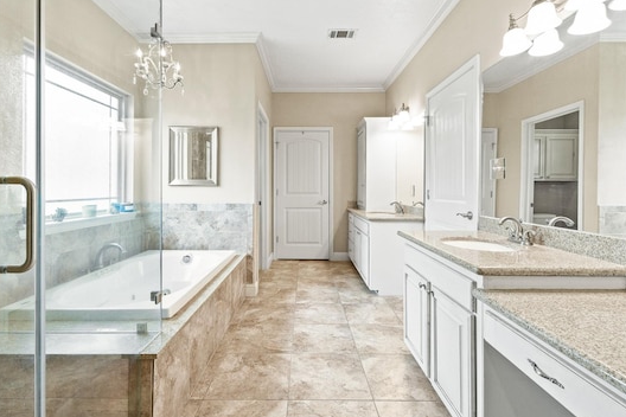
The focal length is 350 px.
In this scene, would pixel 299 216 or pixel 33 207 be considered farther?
pixel 299 216

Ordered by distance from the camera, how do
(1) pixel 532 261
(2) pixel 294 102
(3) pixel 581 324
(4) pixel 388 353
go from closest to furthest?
(3) pixel 581 324 < (1) pixel 532 261 < (4) pixel 388 353 < (2) pixel 294 102

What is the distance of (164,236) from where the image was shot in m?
3.48

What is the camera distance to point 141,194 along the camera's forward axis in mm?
1813

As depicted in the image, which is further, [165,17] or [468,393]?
[165,17]

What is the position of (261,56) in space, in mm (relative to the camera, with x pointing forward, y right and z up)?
(3909, -601, 1763)

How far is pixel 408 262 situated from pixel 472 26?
176cm

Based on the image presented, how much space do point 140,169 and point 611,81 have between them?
2.14 meters

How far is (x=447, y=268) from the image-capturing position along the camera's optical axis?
1.63 metres

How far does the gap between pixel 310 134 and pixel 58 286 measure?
4.29 m

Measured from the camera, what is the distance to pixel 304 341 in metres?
2.58

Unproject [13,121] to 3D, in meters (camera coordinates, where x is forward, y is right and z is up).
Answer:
(1.18, -1.07, 0.31)

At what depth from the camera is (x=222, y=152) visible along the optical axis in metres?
3.53

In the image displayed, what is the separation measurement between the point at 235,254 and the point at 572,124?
272 centimetres

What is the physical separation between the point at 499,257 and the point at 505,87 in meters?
1.14

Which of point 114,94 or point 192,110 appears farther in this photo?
point 192,110

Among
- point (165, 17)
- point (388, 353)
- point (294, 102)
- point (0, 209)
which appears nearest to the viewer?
point (0, 209)

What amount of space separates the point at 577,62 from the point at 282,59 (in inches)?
127

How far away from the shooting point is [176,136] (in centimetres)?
350

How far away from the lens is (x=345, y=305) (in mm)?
3391

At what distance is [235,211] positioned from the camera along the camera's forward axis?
3.54 metres

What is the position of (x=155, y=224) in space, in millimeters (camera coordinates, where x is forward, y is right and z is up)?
(1970, -910, -90)

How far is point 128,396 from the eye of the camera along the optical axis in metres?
1.46
